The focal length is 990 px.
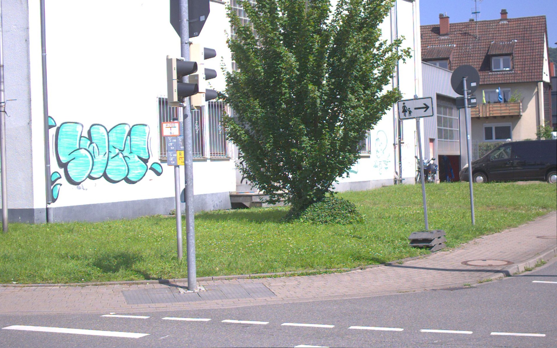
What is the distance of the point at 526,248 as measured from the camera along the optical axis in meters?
16.5

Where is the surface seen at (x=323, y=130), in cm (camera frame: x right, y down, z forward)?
(94, -80, 1979)

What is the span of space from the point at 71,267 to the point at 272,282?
281cm

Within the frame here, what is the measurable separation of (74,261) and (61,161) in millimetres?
7277

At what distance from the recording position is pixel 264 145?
63.8 ft

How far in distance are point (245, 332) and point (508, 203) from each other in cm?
1707

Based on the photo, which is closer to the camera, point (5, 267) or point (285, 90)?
point (5, 267)

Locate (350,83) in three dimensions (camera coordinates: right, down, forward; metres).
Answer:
(1.37, -1.62, 18.52)

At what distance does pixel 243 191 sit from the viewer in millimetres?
27186

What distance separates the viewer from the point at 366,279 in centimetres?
1352

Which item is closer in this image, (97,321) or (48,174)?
(97,321)

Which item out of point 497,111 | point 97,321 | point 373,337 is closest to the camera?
point 373,337

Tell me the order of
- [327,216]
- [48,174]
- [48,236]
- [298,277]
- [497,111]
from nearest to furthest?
[298,277]
[48,236]
[327,216]
[48,174]
[497,111]

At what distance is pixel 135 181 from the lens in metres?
23.3

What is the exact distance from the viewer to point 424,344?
9114mm

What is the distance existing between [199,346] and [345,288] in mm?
3880

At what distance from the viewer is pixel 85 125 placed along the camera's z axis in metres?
22.0

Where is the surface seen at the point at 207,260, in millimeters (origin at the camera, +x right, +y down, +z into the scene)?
(-979, 1271, 14066)

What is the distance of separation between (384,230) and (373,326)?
797 cm

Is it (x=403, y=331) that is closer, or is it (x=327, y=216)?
(x=403, y=331)

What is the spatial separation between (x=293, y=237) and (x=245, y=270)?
316cm

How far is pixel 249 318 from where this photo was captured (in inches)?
425

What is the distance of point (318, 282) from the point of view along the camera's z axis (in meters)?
13.1
